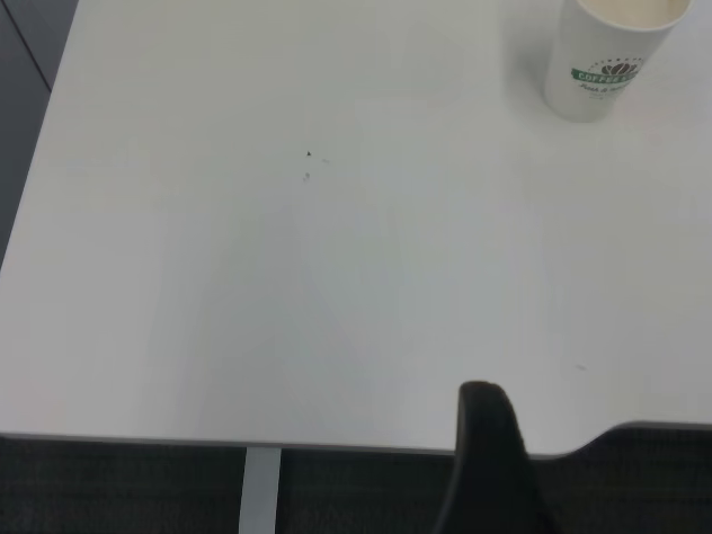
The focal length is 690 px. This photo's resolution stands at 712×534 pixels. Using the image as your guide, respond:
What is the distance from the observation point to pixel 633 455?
4.213ft

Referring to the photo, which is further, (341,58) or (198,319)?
(341,58)

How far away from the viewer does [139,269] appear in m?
0.52

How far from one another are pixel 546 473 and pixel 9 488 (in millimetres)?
968

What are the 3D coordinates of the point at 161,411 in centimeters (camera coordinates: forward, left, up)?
(47.0, 13.2, -9.8)

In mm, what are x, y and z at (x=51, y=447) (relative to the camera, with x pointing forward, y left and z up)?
(1277, 557, -332)

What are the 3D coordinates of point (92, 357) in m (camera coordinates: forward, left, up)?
(0.486, 0.183, -0.063)

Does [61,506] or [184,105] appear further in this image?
[61,506]

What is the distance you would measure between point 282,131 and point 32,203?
20.3 centimetres

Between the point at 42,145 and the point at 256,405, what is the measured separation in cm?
28.3

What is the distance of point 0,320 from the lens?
1.631ft

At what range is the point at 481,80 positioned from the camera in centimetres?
61.0

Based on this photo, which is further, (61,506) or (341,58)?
(61,506)

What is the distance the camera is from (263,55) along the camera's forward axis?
2.022 feet

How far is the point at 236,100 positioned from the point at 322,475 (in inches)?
33.19

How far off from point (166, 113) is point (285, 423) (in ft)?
0.94

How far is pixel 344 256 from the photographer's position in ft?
1.73

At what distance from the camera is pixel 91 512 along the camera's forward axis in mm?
1229

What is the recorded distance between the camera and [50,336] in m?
0.49

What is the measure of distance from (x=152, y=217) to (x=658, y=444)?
1109mm

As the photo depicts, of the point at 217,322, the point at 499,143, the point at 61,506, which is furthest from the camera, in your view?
the point at 61,506

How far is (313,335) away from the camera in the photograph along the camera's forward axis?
0.50 m

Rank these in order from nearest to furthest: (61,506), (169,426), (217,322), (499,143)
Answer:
(169,426), (217,322), (499,143), (61,506)
